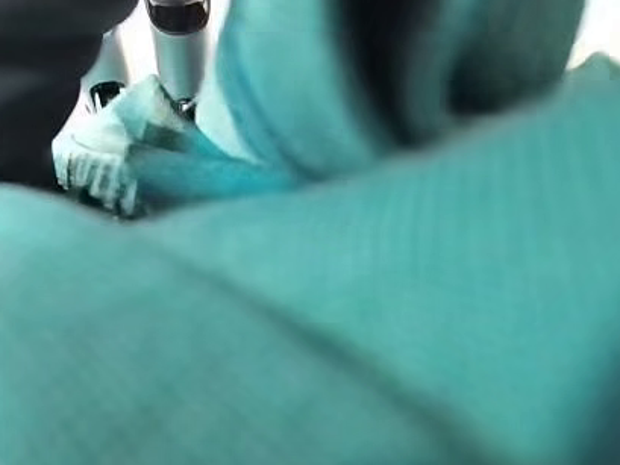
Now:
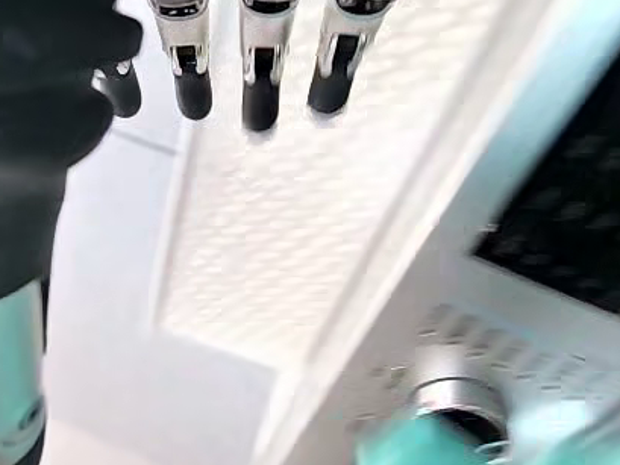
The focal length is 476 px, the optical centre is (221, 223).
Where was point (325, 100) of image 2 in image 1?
moved
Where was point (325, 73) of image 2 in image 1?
moved
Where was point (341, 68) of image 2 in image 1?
moved
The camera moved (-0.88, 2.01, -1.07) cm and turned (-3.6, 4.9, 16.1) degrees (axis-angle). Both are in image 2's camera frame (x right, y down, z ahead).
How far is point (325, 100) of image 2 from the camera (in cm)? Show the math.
Same point in image 1: it moved, so can't triangulate
Depth by eye ≈ 16.2 cm
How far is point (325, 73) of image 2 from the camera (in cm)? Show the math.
Same point in image 1: it moved, so can't triangulate
Depth by eye ≈ 14.9 cm
